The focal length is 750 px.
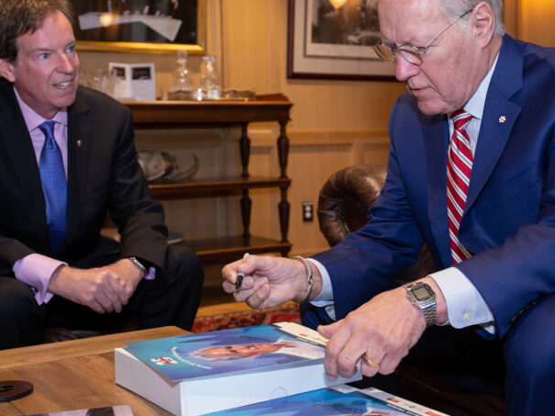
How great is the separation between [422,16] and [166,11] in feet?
12.2

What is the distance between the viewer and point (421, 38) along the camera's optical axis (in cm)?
149

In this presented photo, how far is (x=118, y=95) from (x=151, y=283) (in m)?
2.17

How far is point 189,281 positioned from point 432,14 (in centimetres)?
124

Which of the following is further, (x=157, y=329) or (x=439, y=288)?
(x=157, y=329)

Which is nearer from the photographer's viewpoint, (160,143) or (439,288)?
(439,288)

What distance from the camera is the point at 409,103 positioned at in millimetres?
1795

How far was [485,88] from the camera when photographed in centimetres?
157

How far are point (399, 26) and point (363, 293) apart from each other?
22.9 inches

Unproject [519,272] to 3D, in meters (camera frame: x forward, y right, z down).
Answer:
(1.23, 0.40, 0.10)

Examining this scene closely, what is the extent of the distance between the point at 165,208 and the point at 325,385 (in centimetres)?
392

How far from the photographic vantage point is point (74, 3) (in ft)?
15.0

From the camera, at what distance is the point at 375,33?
587 centimetres

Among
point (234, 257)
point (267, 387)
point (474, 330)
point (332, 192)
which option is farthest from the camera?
point (234, 257)

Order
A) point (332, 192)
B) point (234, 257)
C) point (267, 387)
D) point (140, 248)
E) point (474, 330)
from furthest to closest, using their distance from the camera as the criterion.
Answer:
point (234, 257), point (332, 192), point (140, 248), point (474, 330), point (267, 387)

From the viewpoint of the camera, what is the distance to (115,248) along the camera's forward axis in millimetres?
2491

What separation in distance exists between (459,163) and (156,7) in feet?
12.1

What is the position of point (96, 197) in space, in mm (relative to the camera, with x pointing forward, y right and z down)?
(2385, -571, -32)

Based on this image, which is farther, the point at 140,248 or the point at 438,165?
the point at 140,248

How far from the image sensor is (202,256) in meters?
4.42

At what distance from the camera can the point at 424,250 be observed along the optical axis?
2479 millimetres

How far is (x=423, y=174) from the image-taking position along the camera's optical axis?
5.54 feet

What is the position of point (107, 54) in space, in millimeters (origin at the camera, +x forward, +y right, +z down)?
(4763, -1080, -972)
